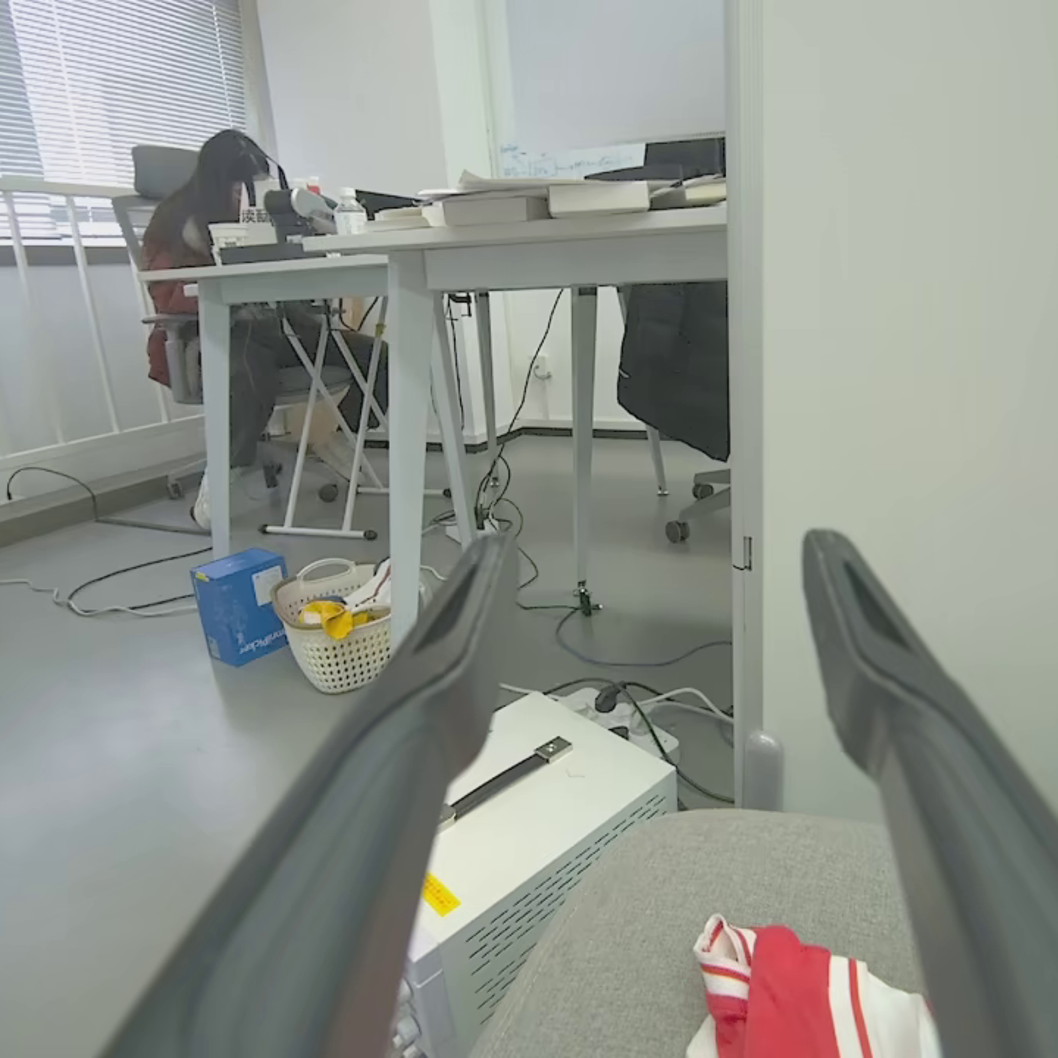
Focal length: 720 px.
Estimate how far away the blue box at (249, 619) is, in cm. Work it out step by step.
Actual span ≈ 18.9 cm
Edge pixels: (233, 554), (258, 655)
Span in the image = sqrt((258 - 233)^2 + (655 - 554)^2) = 104 px
Depth = focal length * actual span / span in the image = 720 * 18.9 / 104 = 130.8 cm
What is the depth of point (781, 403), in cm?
58.0
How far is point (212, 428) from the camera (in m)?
1.307
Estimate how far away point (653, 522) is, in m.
1.931
